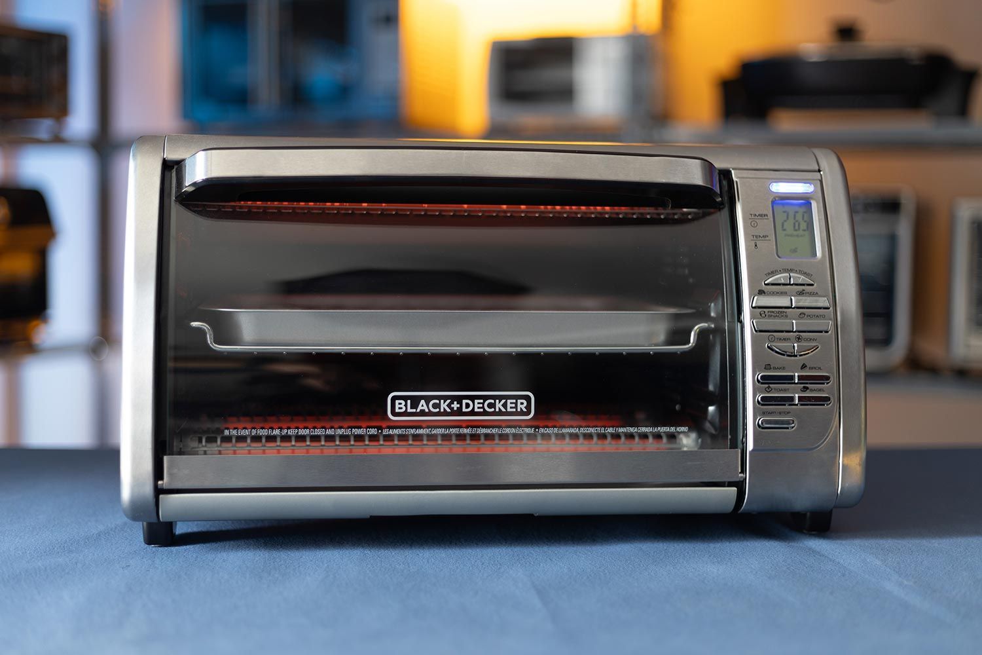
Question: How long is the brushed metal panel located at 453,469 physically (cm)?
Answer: 40.2cm.

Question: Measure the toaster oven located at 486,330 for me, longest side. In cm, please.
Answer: 52.6cm.

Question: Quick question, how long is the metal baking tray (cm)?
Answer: 37.0cm.

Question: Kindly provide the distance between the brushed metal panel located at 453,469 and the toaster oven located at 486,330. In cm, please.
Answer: 10.3cm.

